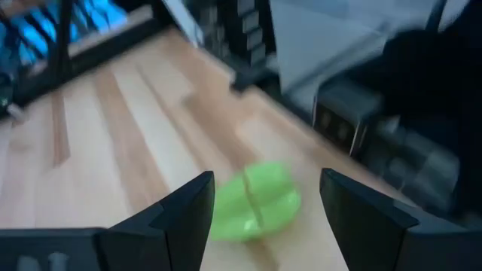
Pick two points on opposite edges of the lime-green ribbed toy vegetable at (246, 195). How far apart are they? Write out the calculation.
Physical span ~ 4.7 cm
Edge pixels: (238, 174), (262, 234)
Span in pixels = sqrt((262 - 238)**2 + (234 - 174)**2) = 65 px
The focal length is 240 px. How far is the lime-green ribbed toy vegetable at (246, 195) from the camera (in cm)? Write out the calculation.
Depth = focal length * physical span / span in pixels = 240 * 4.7 / 65 = 17.4 cm
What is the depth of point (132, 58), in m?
0.459
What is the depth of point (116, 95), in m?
0.383
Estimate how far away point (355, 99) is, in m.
0.185
